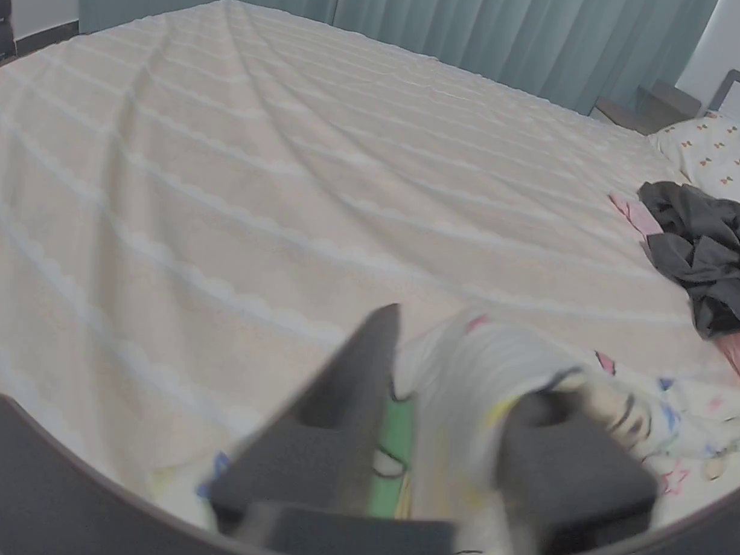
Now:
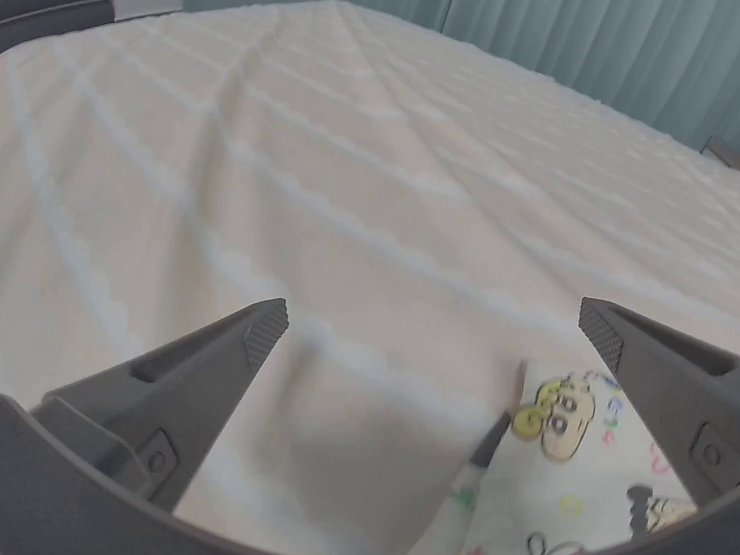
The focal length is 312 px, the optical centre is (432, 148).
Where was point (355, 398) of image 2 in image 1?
[215, 311]
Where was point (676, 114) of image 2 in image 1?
[562, 79]
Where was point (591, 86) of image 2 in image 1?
[479, 59]
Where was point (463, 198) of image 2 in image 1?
[306, 176]
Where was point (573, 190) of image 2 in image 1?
[415, 160]
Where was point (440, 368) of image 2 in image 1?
[272, 291]
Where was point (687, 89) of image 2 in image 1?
[570, 55]
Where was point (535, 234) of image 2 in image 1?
[364, 198]
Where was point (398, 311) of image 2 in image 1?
[246, 258]
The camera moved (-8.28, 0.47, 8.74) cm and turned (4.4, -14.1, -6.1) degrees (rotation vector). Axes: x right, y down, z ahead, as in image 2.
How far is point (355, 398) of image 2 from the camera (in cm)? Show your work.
Match in image 1: (215, 311)
Lens distortion: too large to triangulate
Depth by eye ≈ 11.2 cm
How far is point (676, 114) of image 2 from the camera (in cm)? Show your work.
Match in image 1: (562, 79)
Lens distortion: too large to triangulate
Depth by eye ≈ 109.8 cm
